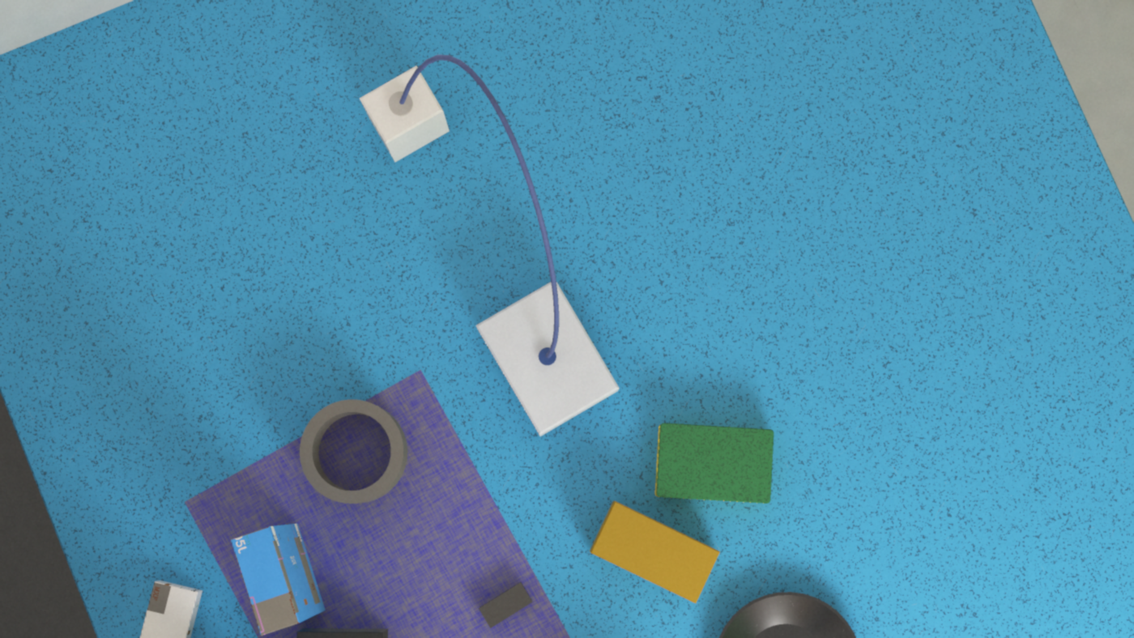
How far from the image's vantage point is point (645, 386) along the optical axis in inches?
70.29

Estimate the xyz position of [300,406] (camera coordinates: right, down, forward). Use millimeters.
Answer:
(-265, 86, 1782)

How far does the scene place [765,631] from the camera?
5.769 feet

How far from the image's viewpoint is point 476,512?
5.813 feet

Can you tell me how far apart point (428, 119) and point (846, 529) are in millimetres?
573

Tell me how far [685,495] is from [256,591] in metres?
0.425

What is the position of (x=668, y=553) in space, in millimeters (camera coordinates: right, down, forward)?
(97, 224, 1714)

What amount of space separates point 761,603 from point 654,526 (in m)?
0.134

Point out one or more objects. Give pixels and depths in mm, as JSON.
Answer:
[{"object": "sponge", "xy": [714, 463], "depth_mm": 1746}]

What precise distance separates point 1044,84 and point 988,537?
46.0 cm

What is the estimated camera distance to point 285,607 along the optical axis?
1588 millimetres

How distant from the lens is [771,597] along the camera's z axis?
174.3cm

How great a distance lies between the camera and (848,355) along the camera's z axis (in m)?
1.789

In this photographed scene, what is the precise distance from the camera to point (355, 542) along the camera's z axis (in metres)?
1.769

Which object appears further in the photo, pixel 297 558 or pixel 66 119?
pixel 66 119

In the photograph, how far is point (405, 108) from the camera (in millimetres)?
1706
